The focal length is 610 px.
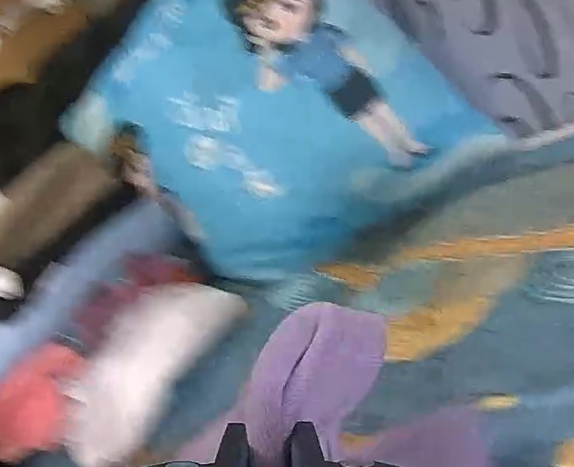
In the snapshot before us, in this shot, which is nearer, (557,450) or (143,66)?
(557,450)

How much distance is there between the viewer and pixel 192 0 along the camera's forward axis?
63.8cm

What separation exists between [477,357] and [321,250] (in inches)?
12.26

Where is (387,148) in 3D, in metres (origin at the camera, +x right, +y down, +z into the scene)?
(0.095, -0.081, 0.573)

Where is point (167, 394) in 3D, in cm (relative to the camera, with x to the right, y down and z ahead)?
(-10.9, 14.6, 53.7)

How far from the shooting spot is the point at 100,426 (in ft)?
1.641

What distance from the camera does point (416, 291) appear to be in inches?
17.99

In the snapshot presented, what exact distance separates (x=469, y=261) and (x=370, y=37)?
0.864 feet

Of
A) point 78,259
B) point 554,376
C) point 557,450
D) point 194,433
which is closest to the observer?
point 557,450

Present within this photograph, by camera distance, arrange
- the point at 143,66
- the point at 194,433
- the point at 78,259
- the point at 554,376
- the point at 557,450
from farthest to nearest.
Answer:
the point at 143,66 > the point at 78,259 > the point at 194,433 > the point at 554,376 > the point at 557,450

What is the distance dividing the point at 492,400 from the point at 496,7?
41.8cm

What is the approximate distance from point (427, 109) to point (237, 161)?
0.196 meters

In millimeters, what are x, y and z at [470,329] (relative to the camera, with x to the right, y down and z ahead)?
(114, 58, 363)

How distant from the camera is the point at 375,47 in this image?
58.3cm

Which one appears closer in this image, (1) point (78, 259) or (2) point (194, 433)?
(2) point (194, 433)

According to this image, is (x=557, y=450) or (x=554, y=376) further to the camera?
(x=554, y=376)

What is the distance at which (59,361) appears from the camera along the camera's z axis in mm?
547

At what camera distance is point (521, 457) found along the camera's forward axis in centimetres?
24.3

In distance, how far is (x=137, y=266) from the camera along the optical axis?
615 mm

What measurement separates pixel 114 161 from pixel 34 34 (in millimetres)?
639

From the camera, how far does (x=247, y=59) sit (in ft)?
1.996

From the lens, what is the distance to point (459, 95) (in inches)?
23.08

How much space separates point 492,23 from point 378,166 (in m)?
0.190
